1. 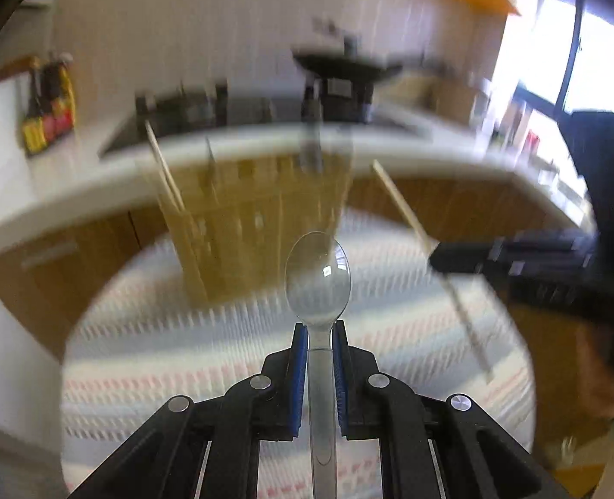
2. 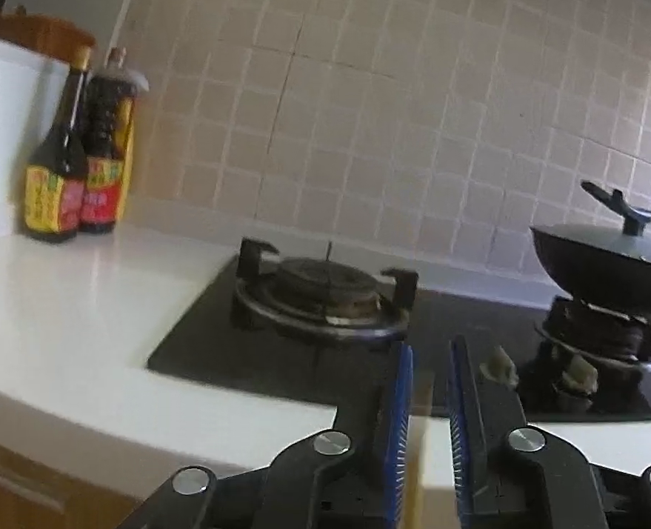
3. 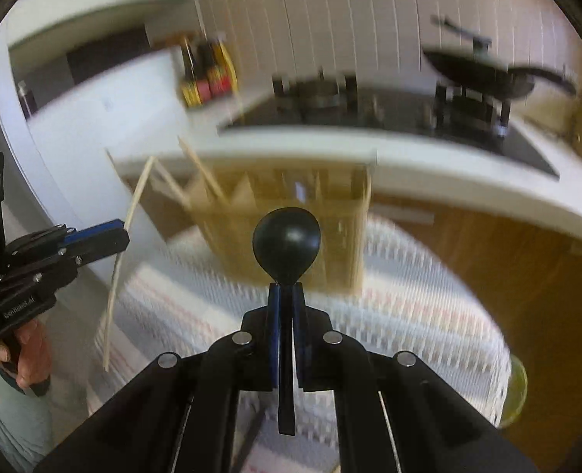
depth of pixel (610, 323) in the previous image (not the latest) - 571 millimeters
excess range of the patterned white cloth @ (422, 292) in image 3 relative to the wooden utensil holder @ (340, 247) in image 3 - 43 millimeters
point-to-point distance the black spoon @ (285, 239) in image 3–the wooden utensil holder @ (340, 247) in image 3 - 109 millimeters
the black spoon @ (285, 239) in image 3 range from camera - 117 millimeters
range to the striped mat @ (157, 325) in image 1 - 254 millimeters
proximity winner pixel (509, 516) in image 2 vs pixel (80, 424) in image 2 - pixel (509, 516) in image 2
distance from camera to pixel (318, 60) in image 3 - 665 millimeters
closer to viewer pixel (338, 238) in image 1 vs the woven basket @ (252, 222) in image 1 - the woven basket @ (252, 222) in image 1
